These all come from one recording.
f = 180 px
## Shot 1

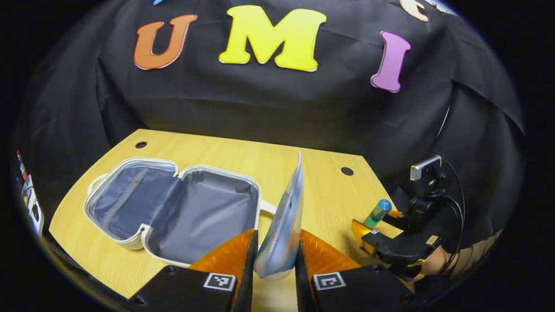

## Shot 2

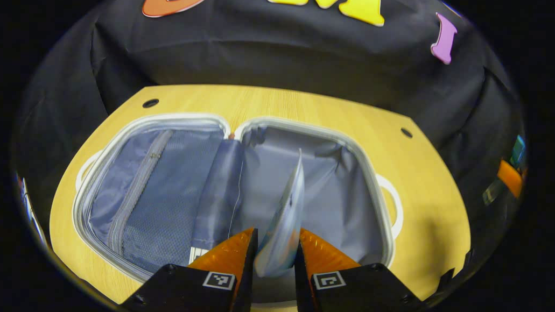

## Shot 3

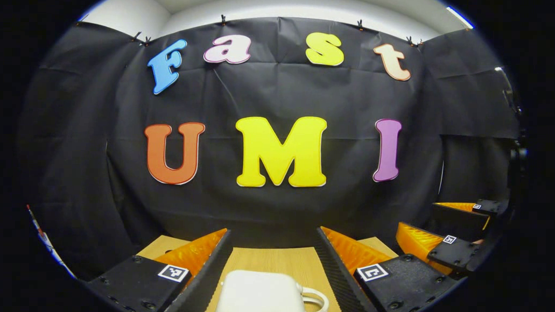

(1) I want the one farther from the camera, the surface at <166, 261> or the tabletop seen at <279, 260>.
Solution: tabletop seen at <279, 260>
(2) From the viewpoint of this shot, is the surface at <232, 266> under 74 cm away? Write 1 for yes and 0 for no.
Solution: 1
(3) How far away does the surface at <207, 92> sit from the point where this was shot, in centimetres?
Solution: 62.1
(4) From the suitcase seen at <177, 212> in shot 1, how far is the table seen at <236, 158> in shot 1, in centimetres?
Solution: 31.0
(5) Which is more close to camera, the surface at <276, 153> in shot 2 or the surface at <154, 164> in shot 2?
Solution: surface at <154, 164> in shot 2
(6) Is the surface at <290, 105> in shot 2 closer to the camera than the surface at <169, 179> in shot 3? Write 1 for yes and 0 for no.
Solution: 1
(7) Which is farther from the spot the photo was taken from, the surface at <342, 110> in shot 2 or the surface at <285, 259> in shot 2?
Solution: surface at <342, 110> in shot 2
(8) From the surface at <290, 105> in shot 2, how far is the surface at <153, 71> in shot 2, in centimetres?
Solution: 49.3
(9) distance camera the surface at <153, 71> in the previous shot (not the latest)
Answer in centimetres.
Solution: 39.5
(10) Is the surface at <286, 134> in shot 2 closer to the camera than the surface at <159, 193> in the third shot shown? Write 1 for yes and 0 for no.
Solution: 1
